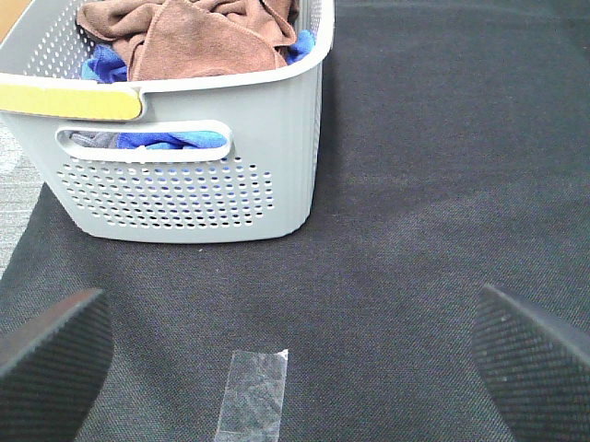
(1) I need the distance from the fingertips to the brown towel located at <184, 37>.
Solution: 39.8 centimeters
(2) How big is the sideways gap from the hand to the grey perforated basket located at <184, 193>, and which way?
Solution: left: 8.3 centimeters
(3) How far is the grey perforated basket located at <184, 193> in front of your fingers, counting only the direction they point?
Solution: 24.2 centimeters
